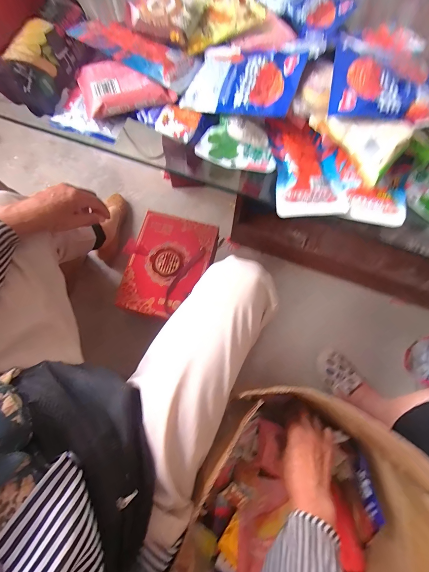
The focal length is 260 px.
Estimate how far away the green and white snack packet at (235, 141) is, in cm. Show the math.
Opposite edges: (194, 151), (275, 161)
Actual size ≈ 12.0 cm
Size in the image = √((275 − 194)² + (161 − 151)²) = 82 px
Depth = focal length × actual size / size in the image = 260 × 12.0 / 82 = 38.0 cm
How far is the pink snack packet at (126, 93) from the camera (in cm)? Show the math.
Opposite edges: (86, 114), (175, 93)
Actual size ≈ 13.7 cm
Size in the image = √((175 − 86)² + (114 − 93)²) = 91 px
Depth = focal length × actual size / size in the image = 260 × 13.7 / 91 = 39.1 cm
